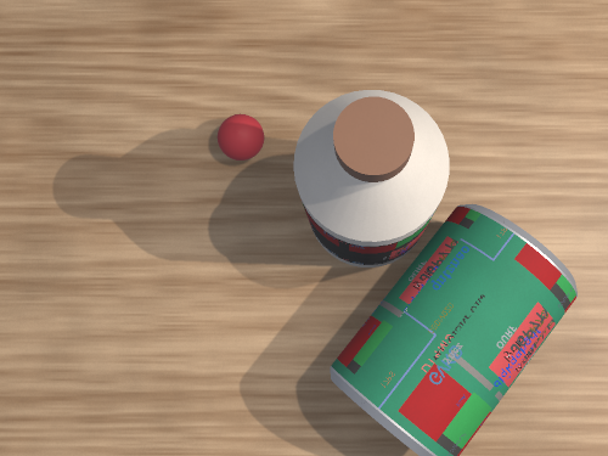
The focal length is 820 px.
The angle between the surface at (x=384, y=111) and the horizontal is 0 deg.
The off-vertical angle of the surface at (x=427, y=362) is 84 deg.
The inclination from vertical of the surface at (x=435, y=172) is 33 deg.
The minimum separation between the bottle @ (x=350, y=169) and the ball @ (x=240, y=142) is 3.3 cm.
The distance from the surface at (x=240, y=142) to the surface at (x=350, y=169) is 14.9 cm.
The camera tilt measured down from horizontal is 81 deg.
